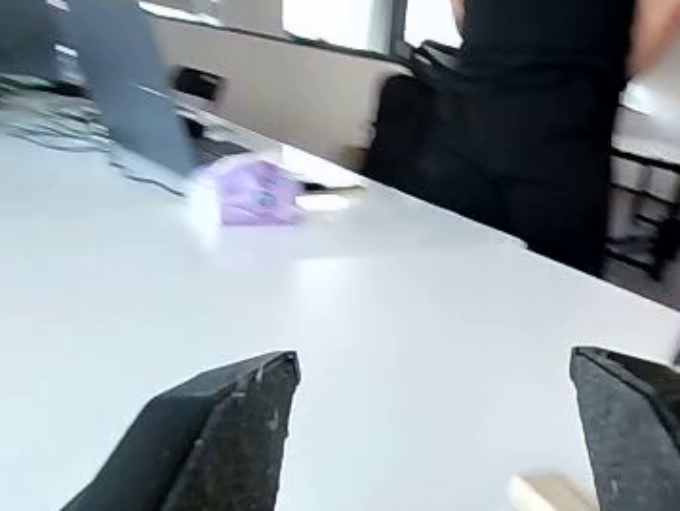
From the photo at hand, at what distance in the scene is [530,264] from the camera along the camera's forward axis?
805mm

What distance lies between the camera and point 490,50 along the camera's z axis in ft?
3.30

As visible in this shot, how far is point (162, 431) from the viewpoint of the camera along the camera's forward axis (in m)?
0.07

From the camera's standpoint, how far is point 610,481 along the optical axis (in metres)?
0.08

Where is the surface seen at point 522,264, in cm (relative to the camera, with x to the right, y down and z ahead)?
(26.1, 1.1, 80.0)

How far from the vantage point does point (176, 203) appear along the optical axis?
32.69 inches

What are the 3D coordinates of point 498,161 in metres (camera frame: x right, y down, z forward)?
(0.280, -0.166, 1.017)

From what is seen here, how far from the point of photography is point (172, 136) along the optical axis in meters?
0.91

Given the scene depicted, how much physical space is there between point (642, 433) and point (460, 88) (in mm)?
1077

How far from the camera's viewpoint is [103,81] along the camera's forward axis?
1.01 m

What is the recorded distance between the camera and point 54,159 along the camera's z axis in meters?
0.98

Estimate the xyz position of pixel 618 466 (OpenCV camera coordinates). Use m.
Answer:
(0.039, 0.030, 0.075)

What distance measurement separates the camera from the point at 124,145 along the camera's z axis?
1.05 m
